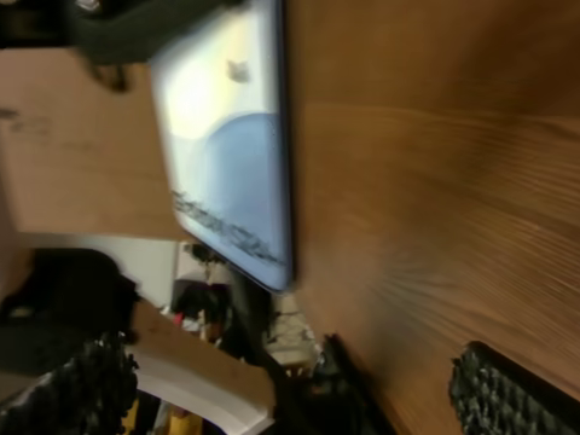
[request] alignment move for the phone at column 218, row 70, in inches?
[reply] left by 0.9; up by 2.5
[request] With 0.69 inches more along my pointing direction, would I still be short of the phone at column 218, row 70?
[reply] Yes
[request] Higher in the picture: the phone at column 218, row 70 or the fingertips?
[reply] The phone at column 218, row 70
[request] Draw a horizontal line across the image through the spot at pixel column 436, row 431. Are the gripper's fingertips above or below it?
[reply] Above
